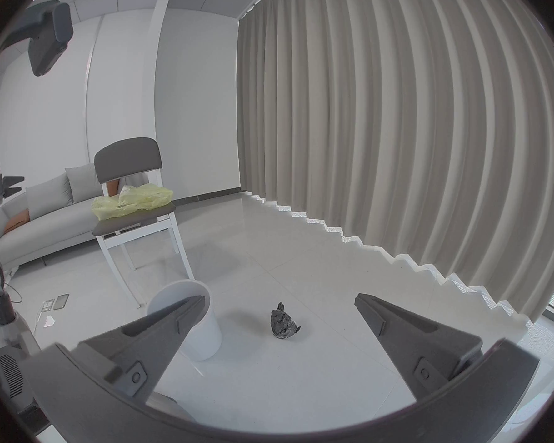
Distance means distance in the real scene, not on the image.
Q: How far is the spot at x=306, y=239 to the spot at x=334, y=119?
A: 36.3 inches.
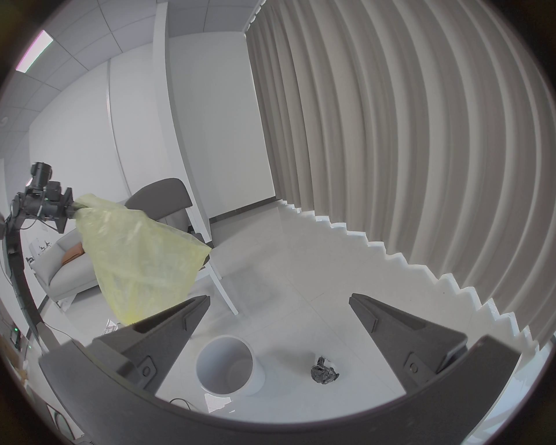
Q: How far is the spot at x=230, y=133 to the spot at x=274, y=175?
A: 35.2 inches.
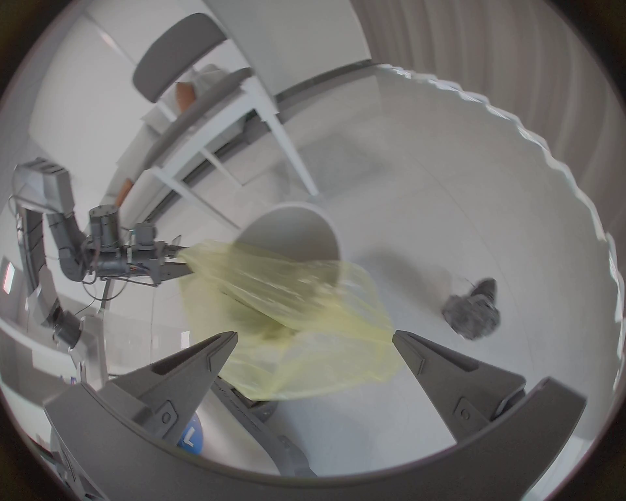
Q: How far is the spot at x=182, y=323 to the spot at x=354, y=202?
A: 36.4 inches.
